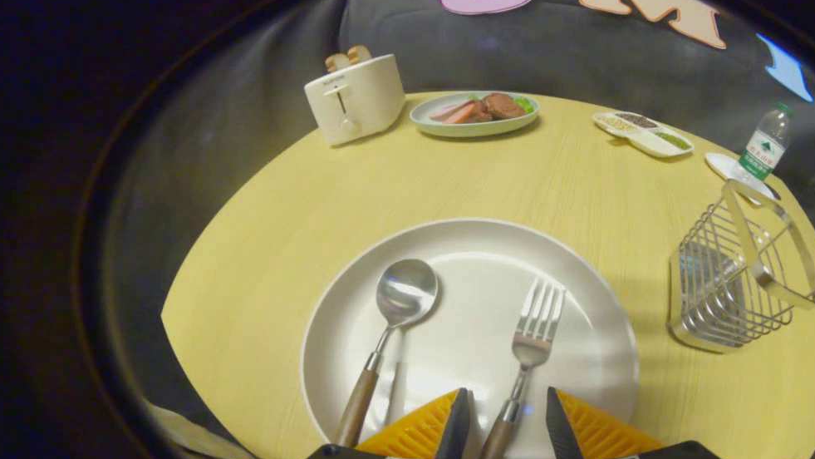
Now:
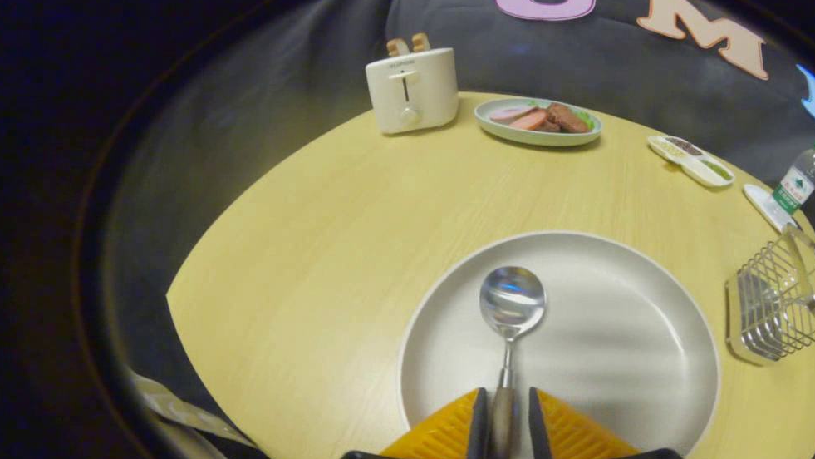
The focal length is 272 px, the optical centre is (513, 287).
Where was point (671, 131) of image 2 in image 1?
[625, 107]
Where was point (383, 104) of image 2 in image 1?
[325, 118]
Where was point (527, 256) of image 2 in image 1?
[429, 247]
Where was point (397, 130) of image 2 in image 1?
[342, 141]
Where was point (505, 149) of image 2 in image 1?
[440, 145]
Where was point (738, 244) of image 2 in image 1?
[693, 216]
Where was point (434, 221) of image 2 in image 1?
[361, 224]
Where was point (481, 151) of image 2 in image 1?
[418, 150]
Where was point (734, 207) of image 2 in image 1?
[692, 177]
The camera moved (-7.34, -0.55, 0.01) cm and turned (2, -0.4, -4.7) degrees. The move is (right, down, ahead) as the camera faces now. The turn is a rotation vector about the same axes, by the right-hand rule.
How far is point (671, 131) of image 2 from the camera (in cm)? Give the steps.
Match in image 1: (625, 107)
Lens distortion: too large to triangulate
Depth ~ 46.0 cm
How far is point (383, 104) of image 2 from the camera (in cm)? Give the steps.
Match in image 1: (325, 118)
Lens distortion: too large to triangulate
Depth ~ 28.6 cm
